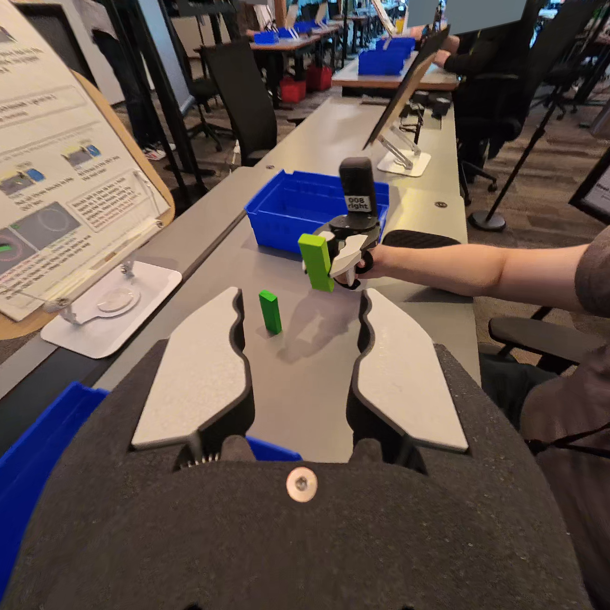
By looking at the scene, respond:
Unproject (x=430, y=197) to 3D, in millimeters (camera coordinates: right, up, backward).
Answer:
(377, 324, -771)

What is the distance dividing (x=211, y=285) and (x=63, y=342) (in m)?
0.27

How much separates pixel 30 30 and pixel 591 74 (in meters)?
5.88

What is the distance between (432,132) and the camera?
1.22m

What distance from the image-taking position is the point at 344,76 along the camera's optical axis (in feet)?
5.49

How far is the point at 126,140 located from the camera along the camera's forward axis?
42.0 cm

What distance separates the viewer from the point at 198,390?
7.2 centimetres

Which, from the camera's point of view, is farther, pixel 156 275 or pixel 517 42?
pixel 517 42

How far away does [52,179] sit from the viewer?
33.8cm

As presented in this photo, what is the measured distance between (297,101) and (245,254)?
4573 millimetres

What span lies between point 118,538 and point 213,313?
0.232 feet

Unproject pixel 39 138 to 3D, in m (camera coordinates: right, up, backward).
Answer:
(-0.340, 0.213, -0.327)

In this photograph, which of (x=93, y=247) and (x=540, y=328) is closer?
(x=93, y=247)

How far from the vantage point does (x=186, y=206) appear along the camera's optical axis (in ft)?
6.59

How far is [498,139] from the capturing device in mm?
1737

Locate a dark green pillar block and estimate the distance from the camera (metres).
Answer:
(270, 312), 0.420 metres

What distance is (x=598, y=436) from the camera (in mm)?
308

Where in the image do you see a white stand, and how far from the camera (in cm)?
[152,288], 53.5 cm

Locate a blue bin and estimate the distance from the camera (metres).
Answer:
[297, 204], 0.727 metres
